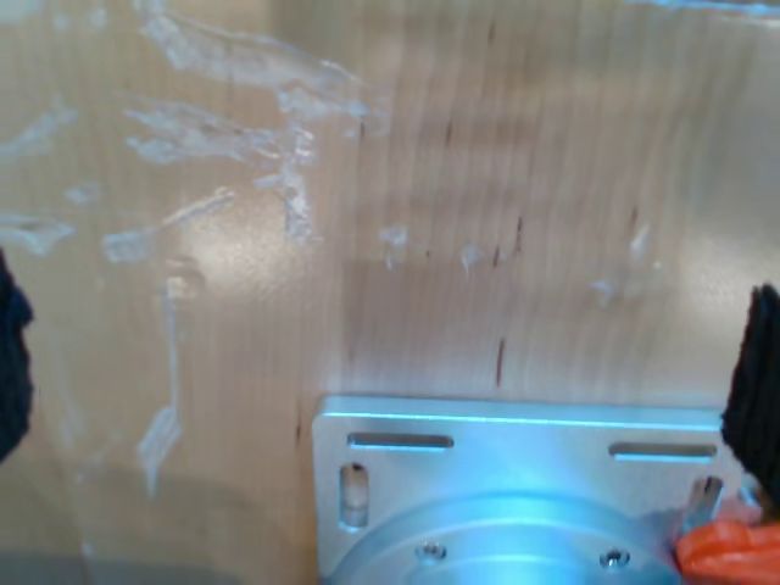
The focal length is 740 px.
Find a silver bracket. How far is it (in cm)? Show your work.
Pixel: (512, 463)
Opposite edges: (315, 489), (753, 489)
Size in pixels = 753 - 315 = 438 px
Real size ≈ 13.0 cm
Distance from the camera = focal length × real size / size in pixels = 740 × 13.0 / 438 = 22.0 cm
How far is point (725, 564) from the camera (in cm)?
22.5
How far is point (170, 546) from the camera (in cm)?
24.5
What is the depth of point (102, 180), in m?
0.177
